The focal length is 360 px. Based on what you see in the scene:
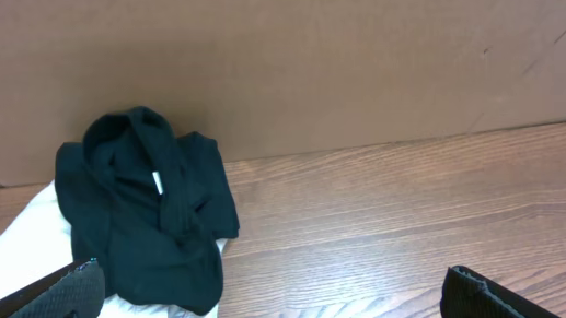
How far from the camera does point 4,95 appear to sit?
39.1cm

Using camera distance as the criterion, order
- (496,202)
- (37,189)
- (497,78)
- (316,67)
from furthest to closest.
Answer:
(496,202), (37,189), (497,78), (316,67)

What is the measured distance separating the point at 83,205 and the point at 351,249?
0.377m

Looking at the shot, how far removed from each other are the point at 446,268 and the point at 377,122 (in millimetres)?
247

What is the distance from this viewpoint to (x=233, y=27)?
0.360 meters

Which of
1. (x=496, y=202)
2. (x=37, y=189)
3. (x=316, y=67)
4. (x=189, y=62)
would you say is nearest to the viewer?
(x=189, y=62)

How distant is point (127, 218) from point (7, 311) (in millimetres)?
351

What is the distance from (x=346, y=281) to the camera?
0.527 m

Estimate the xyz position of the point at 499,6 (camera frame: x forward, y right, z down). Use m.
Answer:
(0.397, 0.242, -0.172)

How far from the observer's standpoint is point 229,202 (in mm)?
477

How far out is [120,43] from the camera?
352mm

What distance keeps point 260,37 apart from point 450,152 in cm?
44.8

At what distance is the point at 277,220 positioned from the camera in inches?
22.44

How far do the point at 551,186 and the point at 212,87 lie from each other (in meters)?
0.605

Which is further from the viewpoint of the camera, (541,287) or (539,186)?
(539,186)

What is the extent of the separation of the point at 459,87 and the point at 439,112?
6.1 centimetres

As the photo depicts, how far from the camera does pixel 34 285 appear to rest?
2.89 inches

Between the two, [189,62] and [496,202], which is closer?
[189,62]

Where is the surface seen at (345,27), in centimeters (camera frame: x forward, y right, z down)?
(38.7, 6.8, -14.4)

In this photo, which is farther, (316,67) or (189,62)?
(316,67)

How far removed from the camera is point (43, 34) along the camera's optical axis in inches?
12.95

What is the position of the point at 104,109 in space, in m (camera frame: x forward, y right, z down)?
(0.439, -0.224, -0.062)

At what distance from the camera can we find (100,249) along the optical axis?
384 mm
